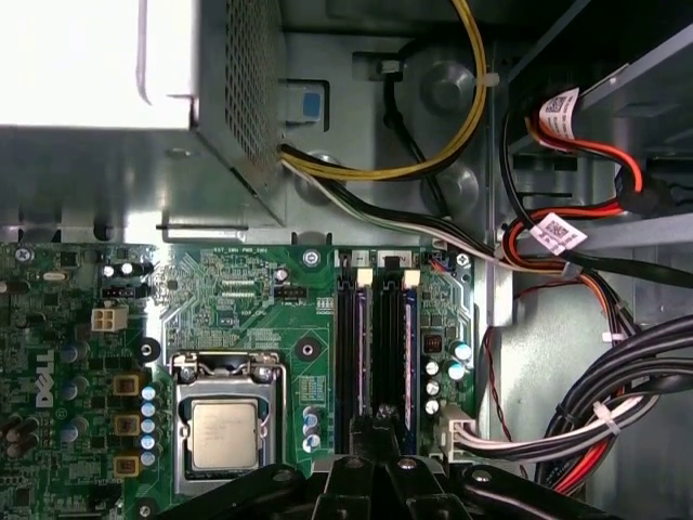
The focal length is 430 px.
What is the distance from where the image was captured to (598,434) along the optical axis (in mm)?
153

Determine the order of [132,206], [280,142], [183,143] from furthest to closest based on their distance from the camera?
[280,142], [132,206], [183,143]

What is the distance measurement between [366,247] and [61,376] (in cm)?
15.5

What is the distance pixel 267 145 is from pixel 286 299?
0.258 ft

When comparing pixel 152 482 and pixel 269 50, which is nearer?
pixel 269 50

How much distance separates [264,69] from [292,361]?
0.13 meters

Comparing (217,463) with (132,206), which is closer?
(132,206)

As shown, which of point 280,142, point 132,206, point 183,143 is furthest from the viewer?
point 280,142

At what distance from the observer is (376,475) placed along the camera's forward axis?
0.12 m

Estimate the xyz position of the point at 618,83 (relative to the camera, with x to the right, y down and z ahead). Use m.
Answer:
(0.086, -0.057, 0.134)

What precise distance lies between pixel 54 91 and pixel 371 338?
157mm

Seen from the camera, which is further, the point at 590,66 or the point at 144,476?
the point at 144,476

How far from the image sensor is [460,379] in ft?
0.67

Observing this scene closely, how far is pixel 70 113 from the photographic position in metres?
0.06

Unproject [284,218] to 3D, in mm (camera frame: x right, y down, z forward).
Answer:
(-30, -22, 205)

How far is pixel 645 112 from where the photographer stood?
15.4 centimetres

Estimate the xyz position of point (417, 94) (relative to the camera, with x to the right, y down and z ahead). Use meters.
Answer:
(0.036, -0.087, 0.219)

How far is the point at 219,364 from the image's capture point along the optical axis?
20.0cm

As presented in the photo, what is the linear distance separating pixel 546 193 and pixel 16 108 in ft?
0.70

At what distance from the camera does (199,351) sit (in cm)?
19.8

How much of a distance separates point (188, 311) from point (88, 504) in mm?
100

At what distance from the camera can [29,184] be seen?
0.349ft

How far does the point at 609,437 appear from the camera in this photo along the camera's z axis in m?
0.15
